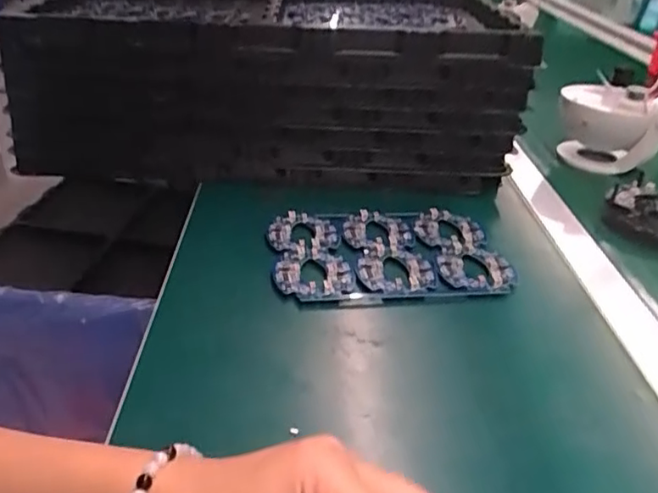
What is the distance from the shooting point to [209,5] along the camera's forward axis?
806mm

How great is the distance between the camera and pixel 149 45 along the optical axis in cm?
58.0

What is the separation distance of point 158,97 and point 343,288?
285 mm

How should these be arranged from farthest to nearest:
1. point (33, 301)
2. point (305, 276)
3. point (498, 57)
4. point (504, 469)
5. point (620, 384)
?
point (33, 301) > point (498, 57) > point (305, 276) > point (620, 384) > point (504, 469)

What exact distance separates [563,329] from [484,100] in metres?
0.266

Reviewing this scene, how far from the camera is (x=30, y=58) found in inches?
22.89

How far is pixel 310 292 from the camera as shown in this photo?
1.572 ft

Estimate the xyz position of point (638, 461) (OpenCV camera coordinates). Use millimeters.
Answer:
(181, 126, 366)

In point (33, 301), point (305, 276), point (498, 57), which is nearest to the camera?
point (305, 276)

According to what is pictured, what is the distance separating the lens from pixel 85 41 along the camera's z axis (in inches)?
21.41

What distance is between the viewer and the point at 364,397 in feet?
1.299

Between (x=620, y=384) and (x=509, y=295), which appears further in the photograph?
(x=509, y=295)

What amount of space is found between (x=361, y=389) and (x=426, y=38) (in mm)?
377

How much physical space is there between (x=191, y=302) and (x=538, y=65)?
42.3 centimetres

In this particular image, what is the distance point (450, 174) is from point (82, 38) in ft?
1.314

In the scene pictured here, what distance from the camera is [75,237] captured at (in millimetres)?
1356

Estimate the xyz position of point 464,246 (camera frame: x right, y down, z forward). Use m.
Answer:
(0.123, 0.000, 0.558)

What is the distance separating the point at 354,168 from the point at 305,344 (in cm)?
27.6

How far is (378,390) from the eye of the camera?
0.404 metres

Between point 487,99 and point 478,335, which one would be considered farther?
point 487,99

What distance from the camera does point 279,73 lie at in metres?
0.598

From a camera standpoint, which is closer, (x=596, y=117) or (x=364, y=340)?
(x=364, y=340)

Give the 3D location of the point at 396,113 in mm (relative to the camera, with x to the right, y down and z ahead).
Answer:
(70, -139, 633)
